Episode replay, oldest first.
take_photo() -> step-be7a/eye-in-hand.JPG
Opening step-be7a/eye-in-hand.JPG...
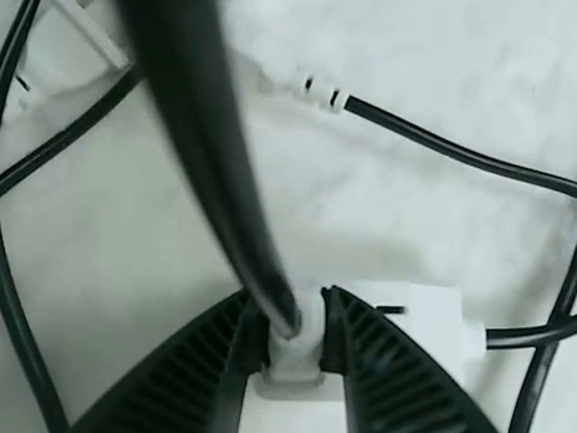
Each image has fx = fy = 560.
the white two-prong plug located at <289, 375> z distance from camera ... 13 centimetres
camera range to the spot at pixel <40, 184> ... 15 centimetres
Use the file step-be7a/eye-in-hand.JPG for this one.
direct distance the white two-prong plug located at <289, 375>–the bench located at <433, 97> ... 9 centimetres
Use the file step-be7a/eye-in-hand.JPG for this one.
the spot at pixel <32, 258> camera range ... 15 centimetres
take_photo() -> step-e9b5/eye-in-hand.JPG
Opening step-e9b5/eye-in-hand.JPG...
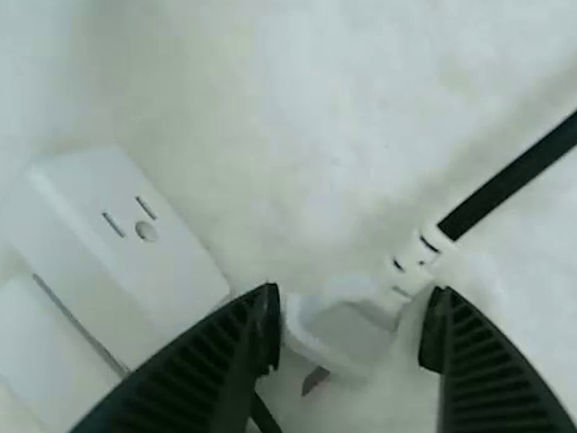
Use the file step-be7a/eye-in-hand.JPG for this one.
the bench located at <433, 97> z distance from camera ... 17 centimetres
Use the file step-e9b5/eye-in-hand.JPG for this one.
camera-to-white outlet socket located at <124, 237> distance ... 13 centimetres
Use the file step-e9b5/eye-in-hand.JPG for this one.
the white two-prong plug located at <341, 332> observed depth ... 13 centimetres
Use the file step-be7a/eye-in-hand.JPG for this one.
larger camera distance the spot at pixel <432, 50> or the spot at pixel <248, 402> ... the spot at pixel <432, 50>
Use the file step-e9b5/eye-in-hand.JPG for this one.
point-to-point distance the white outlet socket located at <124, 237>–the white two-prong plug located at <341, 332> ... 5 centimetres
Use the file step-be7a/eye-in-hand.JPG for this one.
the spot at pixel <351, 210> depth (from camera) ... 16 centimetres
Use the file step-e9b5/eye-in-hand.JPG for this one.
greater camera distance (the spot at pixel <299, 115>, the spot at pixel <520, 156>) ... the spot at pixel <299, 115>
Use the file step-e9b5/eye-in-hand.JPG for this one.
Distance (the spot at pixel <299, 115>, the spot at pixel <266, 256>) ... 4 centimetres
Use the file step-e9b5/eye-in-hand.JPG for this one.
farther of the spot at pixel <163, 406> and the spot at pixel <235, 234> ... the spot at pixel <235, 234>
